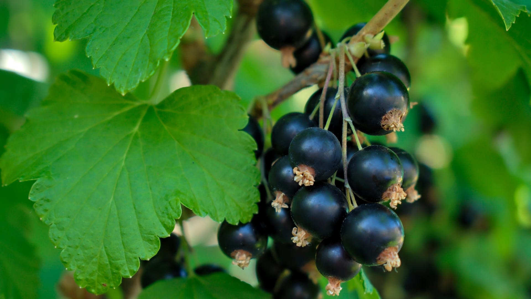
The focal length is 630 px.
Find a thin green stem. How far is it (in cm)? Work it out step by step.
Location: (159, 83)
Edges: (152, 103), (166, 60)
Apparent size = sqrt((166 - 152)**2 + (103 - 60)**2) = 45 px
True size ~ 1.1 cm
Distance = focal length * true size / apparent size = 630 * 1.1 / 45 = 15.4 cm
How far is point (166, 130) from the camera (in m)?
0.123
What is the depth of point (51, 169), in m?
0.118
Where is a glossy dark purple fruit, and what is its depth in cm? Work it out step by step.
Location: (373, 236)
Edges: (352, 209), (397, 266)
Apparent size = sqrt((397 - 352)**2 + (266 - 209)**2) = 73 px
True size ~ 1.1 cm
Distance = focal length * true size / apparent size = 630 * 1.1 / 73 = 9.5 cm
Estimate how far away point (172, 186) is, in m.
0.118
